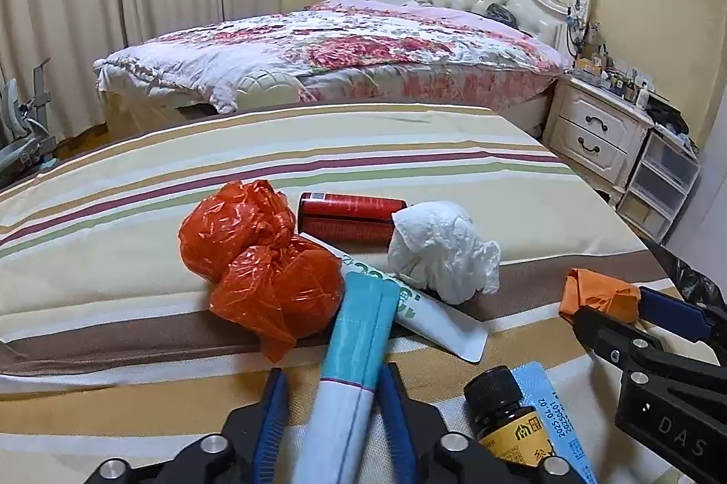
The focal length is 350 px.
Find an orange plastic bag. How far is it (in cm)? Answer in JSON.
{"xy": [279, 284], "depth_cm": 11.6}
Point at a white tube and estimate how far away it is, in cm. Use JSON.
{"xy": [423, 314], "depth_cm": 13.9}
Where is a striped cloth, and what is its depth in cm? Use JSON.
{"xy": [51, 340], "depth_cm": 13.5}
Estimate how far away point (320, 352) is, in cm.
13.6
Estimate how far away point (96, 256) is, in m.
0.176
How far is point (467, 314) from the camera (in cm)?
14.8
